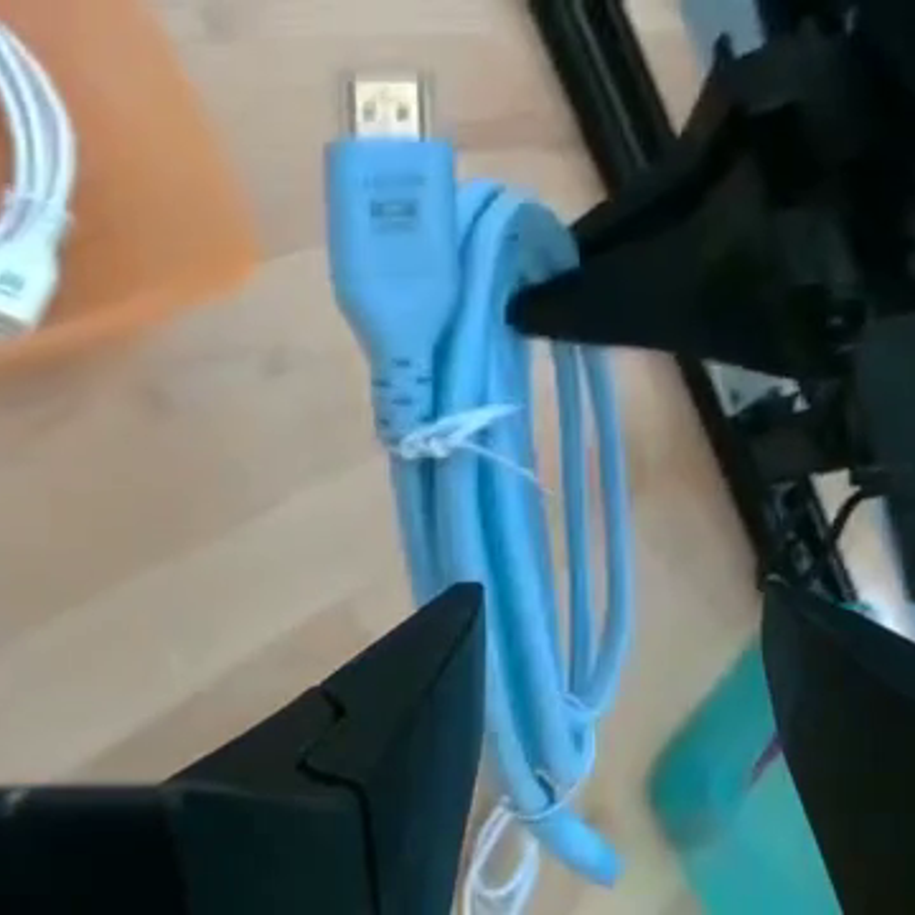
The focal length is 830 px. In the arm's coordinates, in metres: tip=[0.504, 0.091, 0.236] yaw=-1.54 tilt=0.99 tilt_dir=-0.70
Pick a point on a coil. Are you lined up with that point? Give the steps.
Coil: at (486, 484)
Spot straight below the gripper: (62, 687)
Gap right in the image ≈ 0.002 m
Gap up in the image ≈ 0.024 m
Image right, in the arm's axes = (cos(yaw), sin(yaw)) = (cos(-1.54), sin(-1.54)) = (0.031, -1.000)
Image up, in the arm's axes = (-sin(yaw), cos(yaw)) = (1.000, 0.031)
Move = gap right × image right + gap up × image up = 0.002 × (0.031, -1.000) + 0.024 × (1.000, 0.031) = (0.024, -0.001) m
Target = tip + move = (0.504, 0.091) + (0.024, -0.001) = (0.528, 0.090) m
Length of the move = √(0.024² + (-0.001)²) = 0.024 m
Lined up (within 0.02 m)? 0.024 ≥ 0.02, so no
